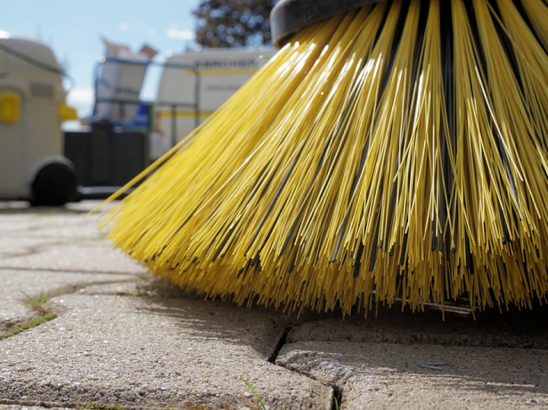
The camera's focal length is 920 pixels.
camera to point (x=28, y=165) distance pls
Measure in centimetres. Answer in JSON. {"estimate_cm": 292.5}
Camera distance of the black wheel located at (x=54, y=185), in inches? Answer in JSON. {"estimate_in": 116.6}
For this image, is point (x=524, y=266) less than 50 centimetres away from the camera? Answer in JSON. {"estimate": false}
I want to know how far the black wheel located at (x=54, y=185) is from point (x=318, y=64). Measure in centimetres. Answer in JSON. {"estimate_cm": 179.8}
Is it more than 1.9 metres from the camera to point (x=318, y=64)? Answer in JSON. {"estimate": false}
